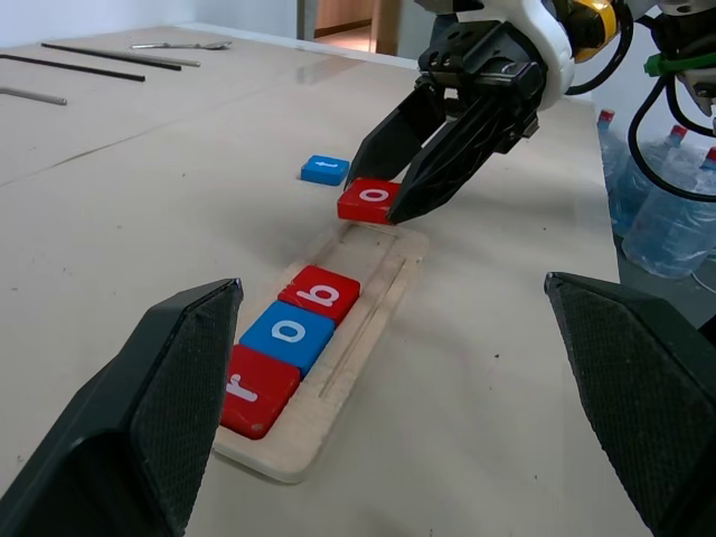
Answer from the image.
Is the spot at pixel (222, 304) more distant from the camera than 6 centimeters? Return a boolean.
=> True
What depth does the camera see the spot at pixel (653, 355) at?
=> 6.7 centimeters.
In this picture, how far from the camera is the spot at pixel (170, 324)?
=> 7.3 centimeters.
